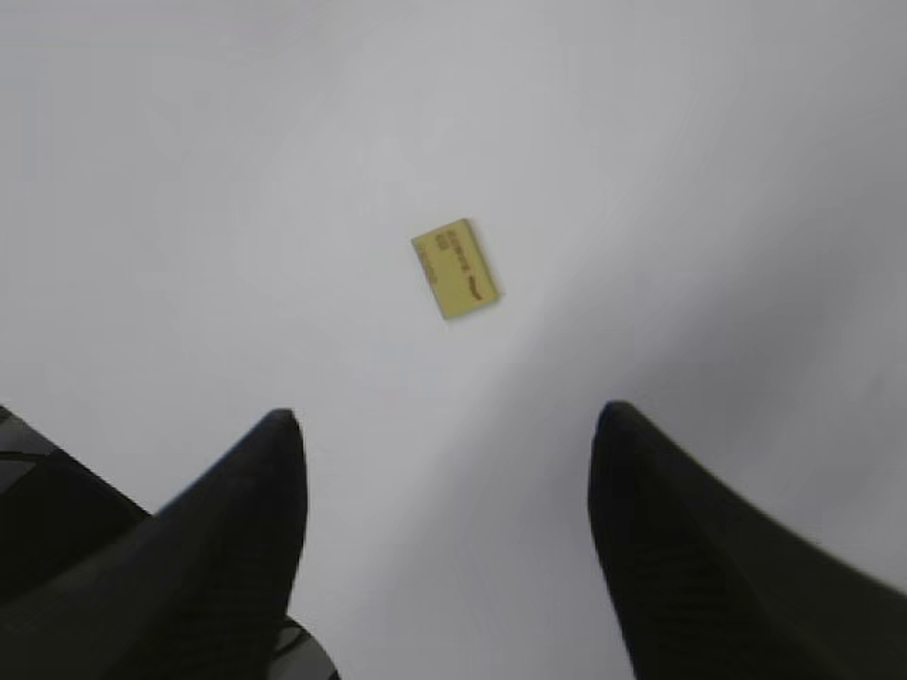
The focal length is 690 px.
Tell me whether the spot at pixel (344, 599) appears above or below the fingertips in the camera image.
Below.
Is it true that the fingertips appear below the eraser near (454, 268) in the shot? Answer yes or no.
Yes.
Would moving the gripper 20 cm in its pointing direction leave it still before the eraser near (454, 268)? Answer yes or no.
No.
